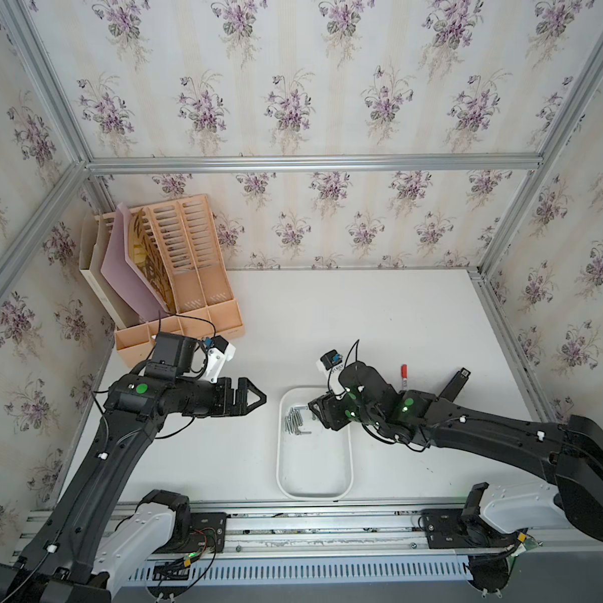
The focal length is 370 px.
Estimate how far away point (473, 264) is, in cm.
128.0
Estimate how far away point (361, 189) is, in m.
1.06
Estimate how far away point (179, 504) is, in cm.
65.0
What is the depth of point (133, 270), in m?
0.85
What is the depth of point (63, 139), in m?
0.88
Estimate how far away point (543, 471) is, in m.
0.45
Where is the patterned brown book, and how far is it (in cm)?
(145, 255), 99.4 cm
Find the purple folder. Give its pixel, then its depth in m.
(126, 283), 0.849 m
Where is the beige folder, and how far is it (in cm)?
(93, 250), 84.2 cm
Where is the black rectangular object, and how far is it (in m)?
(456, 384), 0.975 m
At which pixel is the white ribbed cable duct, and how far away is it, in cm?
(408, 570), 71.4 cm
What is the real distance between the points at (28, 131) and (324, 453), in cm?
95.4
